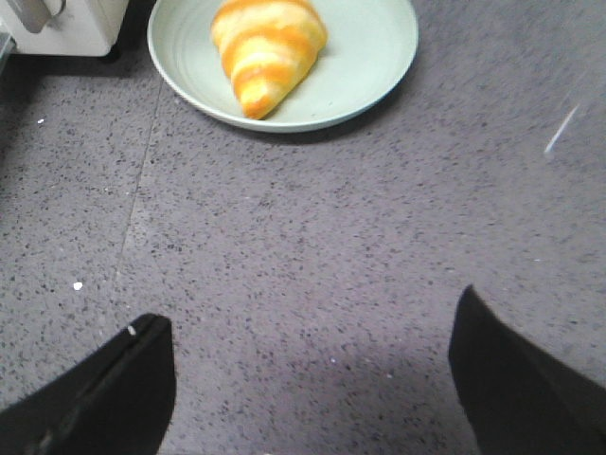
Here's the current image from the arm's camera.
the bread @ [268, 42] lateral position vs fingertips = 26 mm to the left
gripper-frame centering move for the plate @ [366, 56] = 46 mm to the right, then 60 mm up
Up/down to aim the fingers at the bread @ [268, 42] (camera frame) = Up
